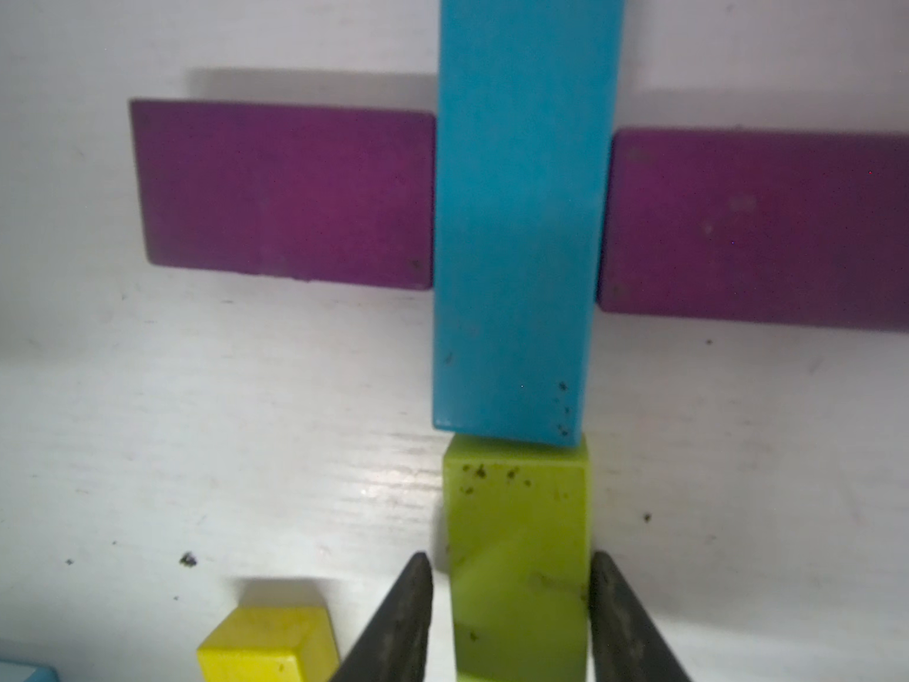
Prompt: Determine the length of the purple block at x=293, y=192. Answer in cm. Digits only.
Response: 5.5

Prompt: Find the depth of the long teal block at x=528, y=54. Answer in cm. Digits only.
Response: 6.0

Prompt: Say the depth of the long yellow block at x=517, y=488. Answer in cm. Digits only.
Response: 7.5

